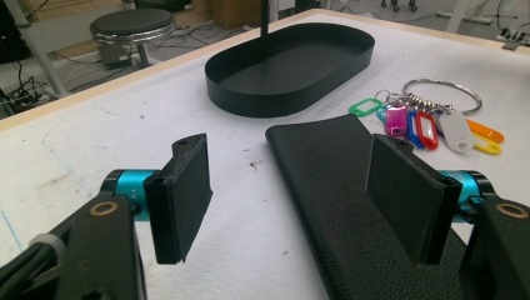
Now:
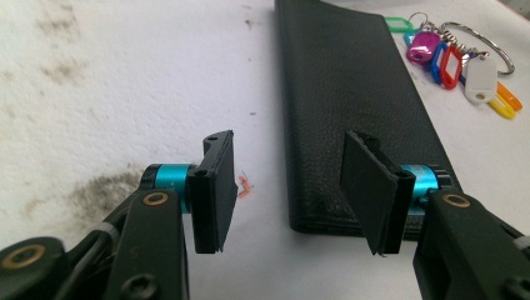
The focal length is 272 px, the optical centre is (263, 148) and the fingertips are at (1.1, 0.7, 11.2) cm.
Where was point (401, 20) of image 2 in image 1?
[370, 100]
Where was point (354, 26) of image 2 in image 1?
[331, 131]
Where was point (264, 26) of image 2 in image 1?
[266, 162]
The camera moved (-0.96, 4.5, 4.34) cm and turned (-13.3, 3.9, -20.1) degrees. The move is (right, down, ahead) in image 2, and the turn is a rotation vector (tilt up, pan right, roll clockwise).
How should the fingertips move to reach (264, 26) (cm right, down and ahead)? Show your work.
In image 1: (266, 162)
Lens distortion: small
Corrected for the turn = (266, 162) rotated by (13.3, -3.9, 20.1) degrees = (254, 96)
Shift in y = 96 - 26 = 70 px
Pixels from centre = 96 - 148 = -52 px
Depth = (focal length * move down - pixels from centre * move ahead) / shift = (272 * 4.5 - (-52) * 4.34) / 70 = (1224 - (-225.68)) / 70 = 1449.68 / 70 = 20.7 cm
Right of the camera = (x - centre x) * depth / focal length = (264 - 263) * 20.7 / 272 = 0.1 cm
Down from the camera = (y - centre y) * depth / focal length = (26 - 148) * 20.7 / 272 = -9.3 cm
Offset = (right, down, depth) - fingertips = (0.1, -9.3, 20.7) - (1.1, 0.7, 11.2) = (-1.0, -10.0, 9.5) cm
Is that point where the fingertips would close? no
